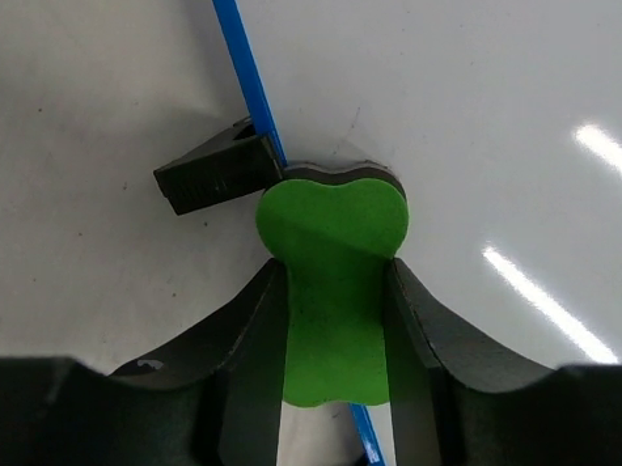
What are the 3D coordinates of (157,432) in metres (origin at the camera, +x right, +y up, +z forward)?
(-0.014, -0.018, 0.049)

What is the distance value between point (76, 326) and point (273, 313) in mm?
71

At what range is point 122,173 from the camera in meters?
0.143

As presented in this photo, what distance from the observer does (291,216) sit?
131mm

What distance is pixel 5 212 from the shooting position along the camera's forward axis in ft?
0.429

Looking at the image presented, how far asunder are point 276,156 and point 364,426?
0.118 metres

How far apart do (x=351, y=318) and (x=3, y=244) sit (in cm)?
9.1

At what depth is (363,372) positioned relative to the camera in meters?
0.149

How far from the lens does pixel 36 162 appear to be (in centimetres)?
13.2

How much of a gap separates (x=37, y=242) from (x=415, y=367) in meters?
0.107

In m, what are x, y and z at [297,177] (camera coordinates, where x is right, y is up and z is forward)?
(-0.003, 0.014, 0.131)

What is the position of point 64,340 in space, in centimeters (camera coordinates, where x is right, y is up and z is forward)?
(-6.6, -2.9, 14.3)

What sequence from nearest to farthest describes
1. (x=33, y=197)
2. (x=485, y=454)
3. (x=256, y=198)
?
(x=485, y=454) < (x=33, y=197) < (x=256, y=198)

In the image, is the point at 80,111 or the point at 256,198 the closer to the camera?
the point at 80,111

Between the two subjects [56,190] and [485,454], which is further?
[56,190]

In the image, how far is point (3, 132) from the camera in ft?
0.417

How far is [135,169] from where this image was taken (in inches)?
5.70

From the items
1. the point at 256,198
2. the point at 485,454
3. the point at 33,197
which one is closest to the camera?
the point at 485,454

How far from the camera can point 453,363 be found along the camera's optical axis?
0.075 meters

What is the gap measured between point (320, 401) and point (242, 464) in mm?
81

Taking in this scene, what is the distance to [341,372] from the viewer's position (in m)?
0.150

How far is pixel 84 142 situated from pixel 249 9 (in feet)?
0.194
